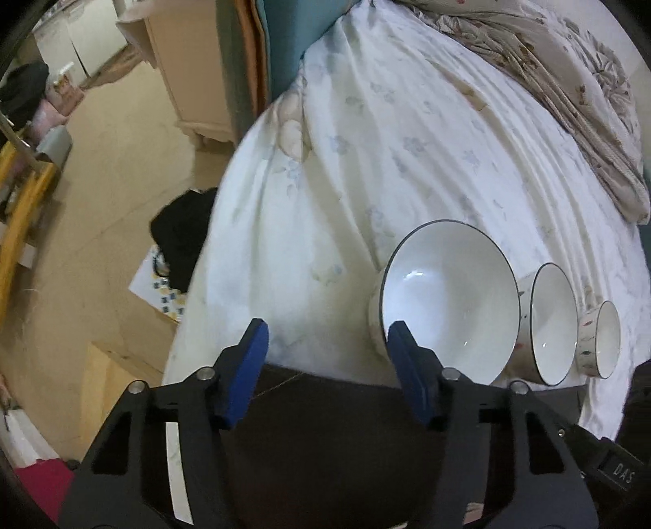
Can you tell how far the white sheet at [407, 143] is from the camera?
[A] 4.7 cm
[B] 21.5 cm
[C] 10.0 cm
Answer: B
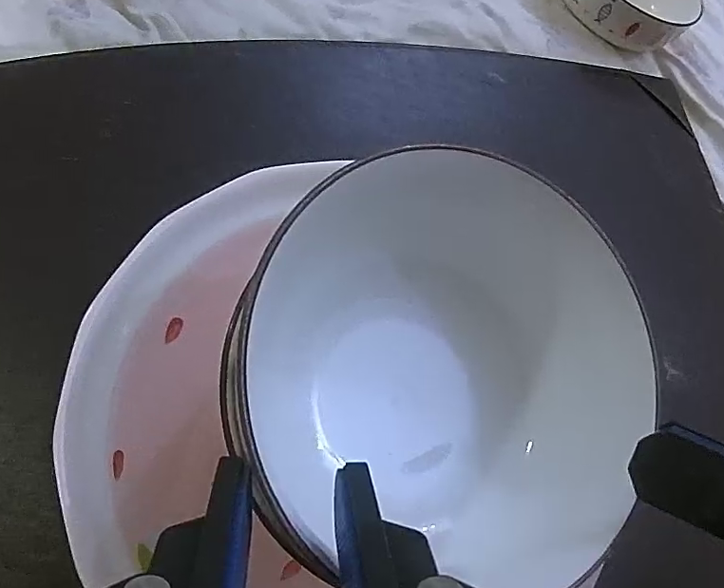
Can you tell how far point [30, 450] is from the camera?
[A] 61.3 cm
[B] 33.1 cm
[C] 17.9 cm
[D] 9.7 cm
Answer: C
